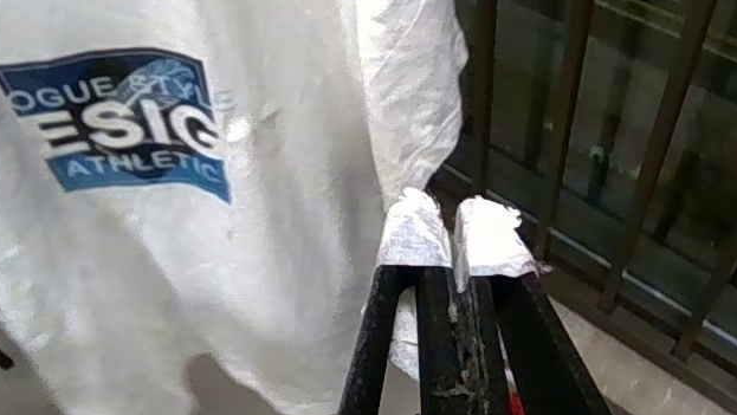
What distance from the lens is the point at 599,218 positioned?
1124 millimetres

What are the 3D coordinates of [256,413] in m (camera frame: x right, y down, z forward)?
(-0.224, 0.406, 1.492)

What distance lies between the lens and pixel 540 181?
1.169m

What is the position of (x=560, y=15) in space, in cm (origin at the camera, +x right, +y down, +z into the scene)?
(22.8, -22.9, 91.9)

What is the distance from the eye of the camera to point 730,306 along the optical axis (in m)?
1.043

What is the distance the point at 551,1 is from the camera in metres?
0.915

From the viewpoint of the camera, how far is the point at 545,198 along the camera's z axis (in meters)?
1.173

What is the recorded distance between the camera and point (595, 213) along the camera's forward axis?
1.125 m

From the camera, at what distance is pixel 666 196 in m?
0.997

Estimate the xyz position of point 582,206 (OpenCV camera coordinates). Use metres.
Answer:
(0.318, -0.002, 1.134)

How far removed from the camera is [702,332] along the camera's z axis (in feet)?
3.604

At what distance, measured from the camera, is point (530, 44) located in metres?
0.985

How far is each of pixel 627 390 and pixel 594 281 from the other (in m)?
0.178
